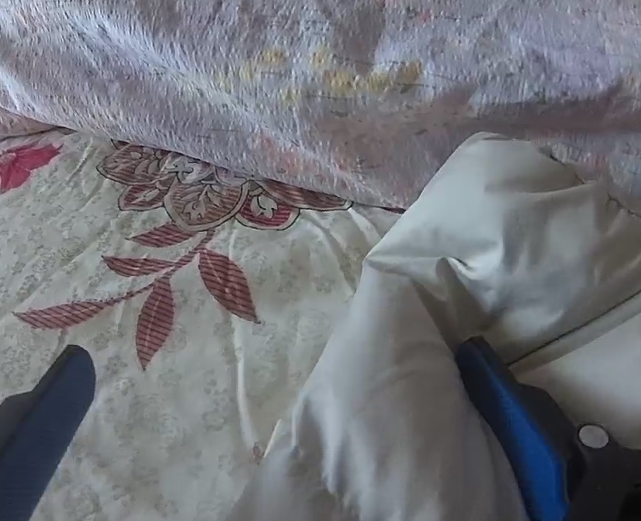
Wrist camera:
**Question:** Is point (x=124, y=172) more distant from the camera than 97 mm? (Y/N)
**Answer:** Y

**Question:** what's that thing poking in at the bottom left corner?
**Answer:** a dark blue gripper finger

**Question:** Quick one: the large cream-white padded garment @ (x=419, y=305) nearer the lens than point (x=119, y=250)? (Y/N)
**Answer:** Y

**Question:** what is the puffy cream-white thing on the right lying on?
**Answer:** a cover with a red flower pattern

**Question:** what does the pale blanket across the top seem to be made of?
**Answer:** it looks like a soft, fuzzy fleece-type fabric.

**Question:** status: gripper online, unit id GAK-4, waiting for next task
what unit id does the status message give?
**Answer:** the unit id is GAK-4.

